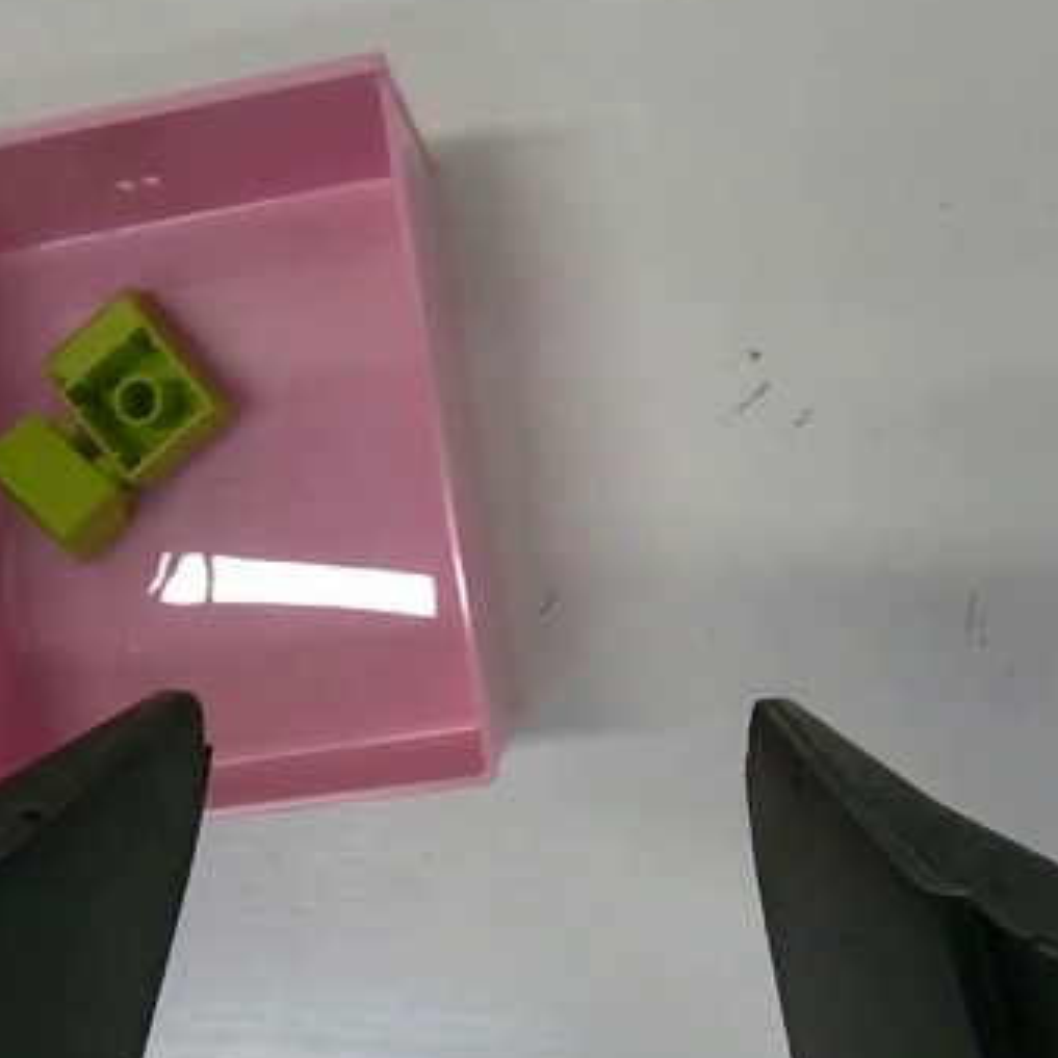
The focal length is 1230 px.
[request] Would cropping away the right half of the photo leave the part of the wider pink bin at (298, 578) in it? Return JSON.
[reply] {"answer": "yes"}
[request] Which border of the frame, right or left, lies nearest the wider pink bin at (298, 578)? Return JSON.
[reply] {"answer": "left"}
